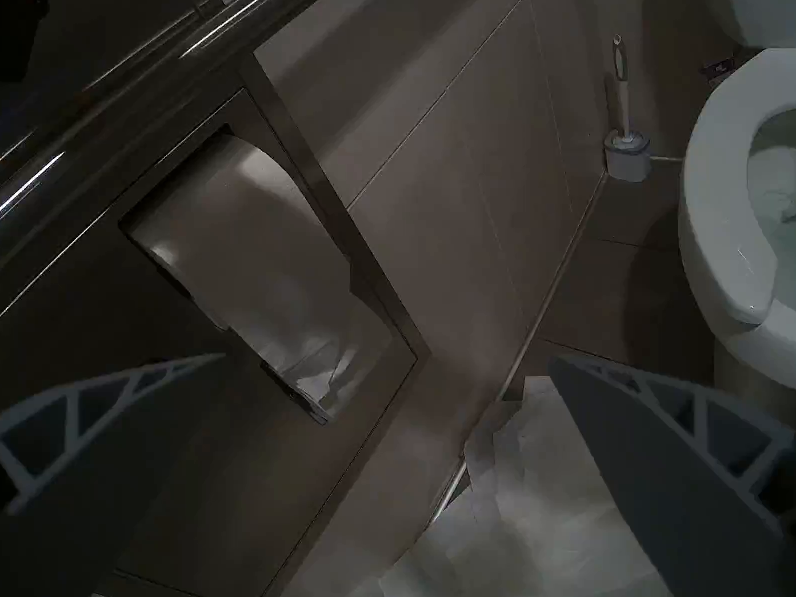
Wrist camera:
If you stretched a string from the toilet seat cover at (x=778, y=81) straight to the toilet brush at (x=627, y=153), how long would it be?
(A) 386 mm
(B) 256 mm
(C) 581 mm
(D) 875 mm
C
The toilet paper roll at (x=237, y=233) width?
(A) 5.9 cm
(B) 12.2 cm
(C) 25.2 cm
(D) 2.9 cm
B
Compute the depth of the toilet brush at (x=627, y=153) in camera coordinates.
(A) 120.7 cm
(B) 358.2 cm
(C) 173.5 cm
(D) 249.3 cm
A
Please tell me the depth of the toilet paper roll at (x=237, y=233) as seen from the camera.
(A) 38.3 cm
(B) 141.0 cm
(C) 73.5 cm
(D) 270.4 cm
A
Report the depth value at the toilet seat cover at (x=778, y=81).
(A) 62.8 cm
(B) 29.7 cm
A
